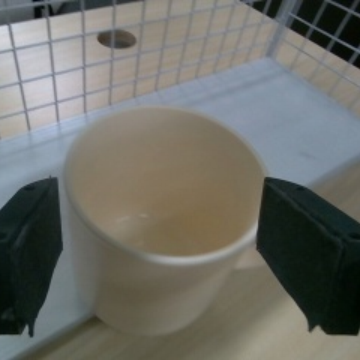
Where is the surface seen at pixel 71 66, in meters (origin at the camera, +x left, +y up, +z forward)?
(0.120, 0.126, 0.346)

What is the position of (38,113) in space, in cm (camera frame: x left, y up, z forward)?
(13.0, 6.2, 28.4)

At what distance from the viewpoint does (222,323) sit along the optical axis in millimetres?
204

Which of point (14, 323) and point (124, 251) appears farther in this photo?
point (124, 251)

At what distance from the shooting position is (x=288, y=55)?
0.446 m

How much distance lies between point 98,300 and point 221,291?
87mm

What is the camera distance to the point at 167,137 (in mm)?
186

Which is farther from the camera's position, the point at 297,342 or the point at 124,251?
the point at 297,342

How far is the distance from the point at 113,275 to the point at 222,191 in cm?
8.1

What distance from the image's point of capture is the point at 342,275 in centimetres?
7.0

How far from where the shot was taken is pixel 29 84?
31.0 centimetres

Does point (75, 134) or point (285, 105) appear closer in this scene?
point (75, 134)

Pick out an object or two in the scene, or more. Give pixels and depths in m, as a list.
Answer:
- cream cup [162,218]: 0.215 m

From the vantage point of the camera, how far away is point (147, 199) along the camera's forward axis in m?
0.209

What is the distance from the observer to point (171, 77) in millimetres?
362

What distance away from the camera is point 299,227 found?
8.2 cm

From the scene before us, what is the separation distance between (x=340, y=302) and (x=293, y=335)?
6.26 inches

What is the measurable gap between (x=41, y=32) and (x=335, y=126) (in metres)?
0.349
